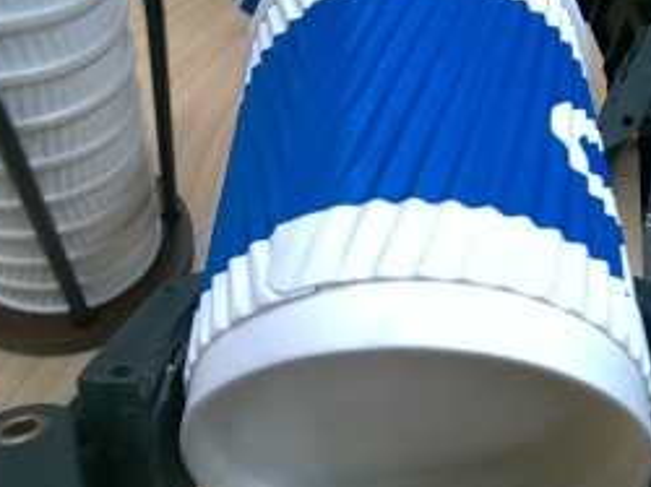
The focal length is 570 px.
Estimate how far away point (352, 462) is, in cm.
8.0
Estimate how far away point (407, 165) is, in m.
0.07
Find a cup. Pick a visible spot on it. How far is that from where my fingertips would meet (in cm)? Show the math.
Where the fingertips would meet: at (395, 313), depth ≈ 11.4 cm
Cup: at (417, 425), depth ≈ 7.2 cm
Forward = object depth - fingertip depth = 7.2 - 11.4 = -4.2 cm
Right of the fingertips ≈ -0.1 cm
Down from the fingertips ≈ 1.2 cm
Total distance = sqrt(forward^2 + right^2 + down^2) = sqrt((-4.2)^2 + (-0.1)^2 + 1.2^2) = 4.4 cm
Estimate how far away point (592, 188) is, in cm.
7.4
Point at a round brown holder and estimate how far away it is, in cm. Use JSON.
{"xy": [29, 334], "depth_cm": 21.8}
